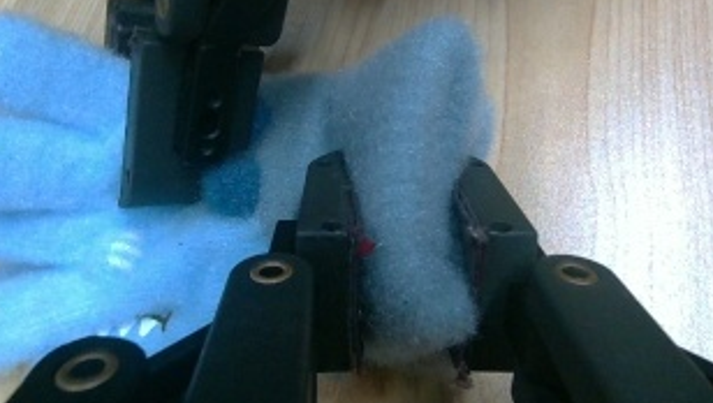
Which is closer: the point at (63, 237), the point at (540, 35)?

point at (63, 237)

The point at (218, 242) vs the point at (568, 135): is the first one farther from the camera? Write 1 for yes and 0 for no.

0

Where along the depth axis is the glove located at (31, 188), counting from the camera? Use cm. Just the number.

9.9

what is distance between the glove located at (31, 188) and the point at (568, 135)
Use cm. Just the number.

11.8

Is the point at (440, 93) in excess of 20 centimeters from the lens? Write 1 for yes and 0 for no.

0

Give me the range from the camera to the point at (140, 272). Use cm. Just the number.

9.5

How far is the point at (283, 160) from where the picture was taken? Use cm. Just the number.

9.8

